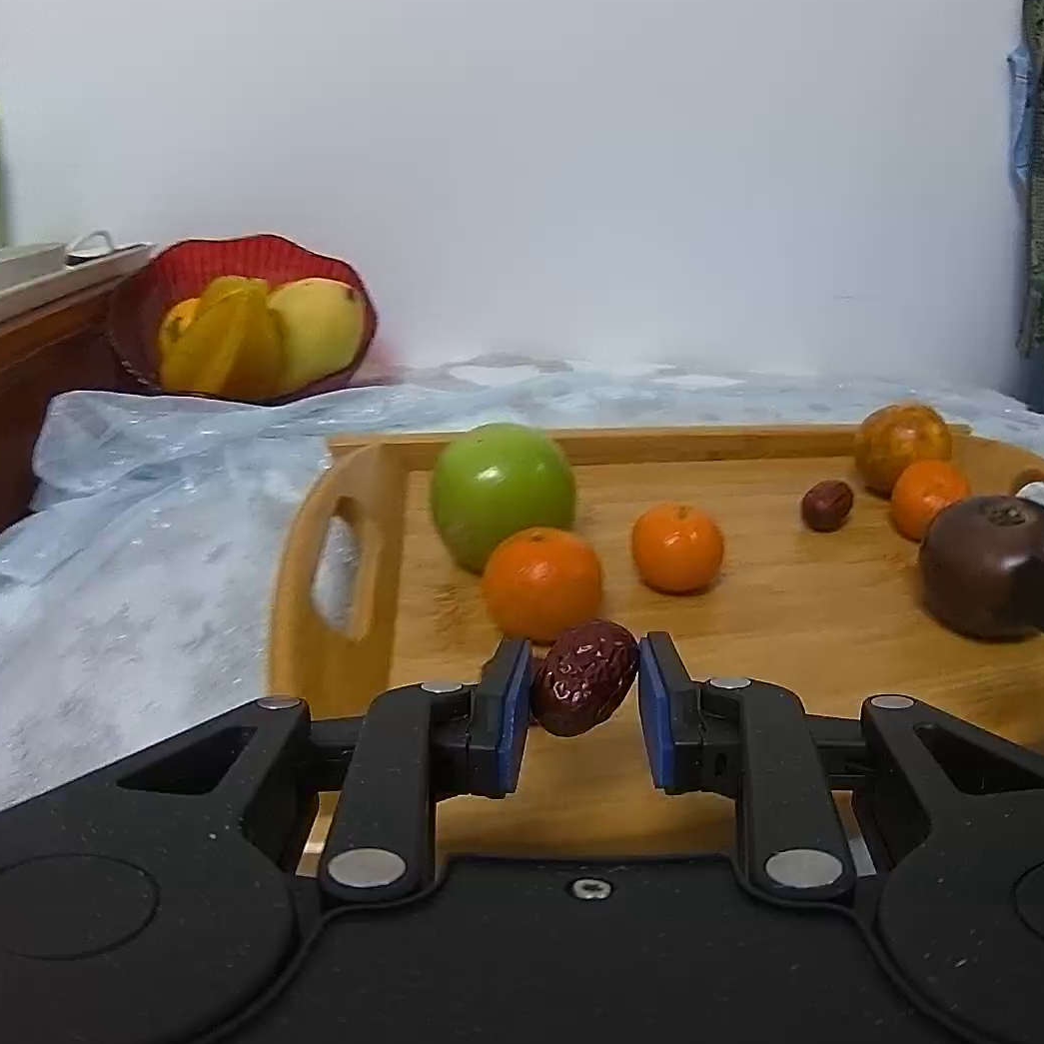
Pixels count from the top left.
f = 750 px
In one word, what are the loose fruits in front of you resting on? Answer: Tray
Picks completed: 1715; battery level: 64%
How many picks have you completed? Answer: I have completed 1715 picks.
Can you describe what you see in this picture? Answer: A black gripper with blue pads is at a wrinkled dark red date above a wooden tray of assorted fruit, with a red bowl of yellow fruit in the background.
Tell me how long the wrinkled red date at 584,677 is, end to end. Answer: 0.025 metres
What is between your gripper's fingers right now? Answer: A wrinkled dark red date is between my gripper's fingers.
